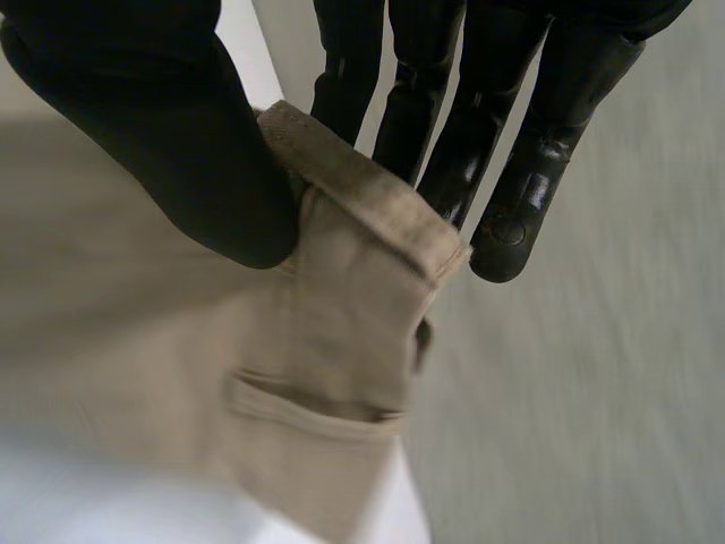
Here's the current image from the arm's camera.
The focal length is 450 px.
### Based on this photo, what's the distance between point (641, 347) and point (521, 462)?
(A) 114mm (B) 202mm (C) 65mm (D) 355mm
(B)

### What is the true 3D distance from point (605, 423) to point (547, 489)?
(A) 59mm (B) 379mm (C) 110mm (D) 204mm
(C)

### Camera-to-point (521, 462) range?
(A) 2406mm (B) 269mm (C) 558mm (D) 1158mm
(C)

### For this image, determine the depth of point (547, 489).
(A) 549mm (B) 934mm (C) 1590mm
(A)

### Depth estimate for point (290, 98), please.
(A) 646mm (B) 1348mm (C) 2815mm
(A)

### I'm wondering how far point (290, 98) is from point (534, 372).
(A) 1102mm (B) 500mm (C) 742mm (D) 1637mm
(B)

